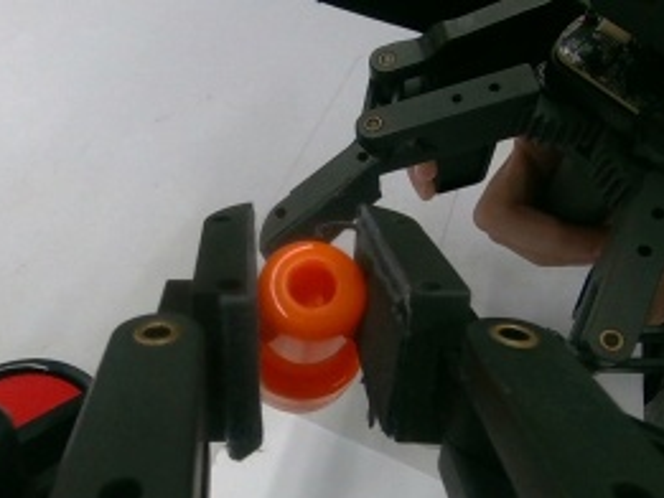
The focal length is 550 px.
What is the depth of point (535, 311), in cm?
27.6
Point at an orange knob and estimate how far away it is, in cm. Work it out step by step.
Location: (309, 278)
Endpoints: (312, 242), (312, 407)
Apparent size = 407 - 242 = 165 px
Real size: about 3.3 cm
Depth = focal length * real size / apparent size = 550 * 3.3 / 165 = 11.0 cm
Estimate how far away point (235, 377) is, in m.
0.086
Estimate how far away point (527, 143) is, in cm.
20.3
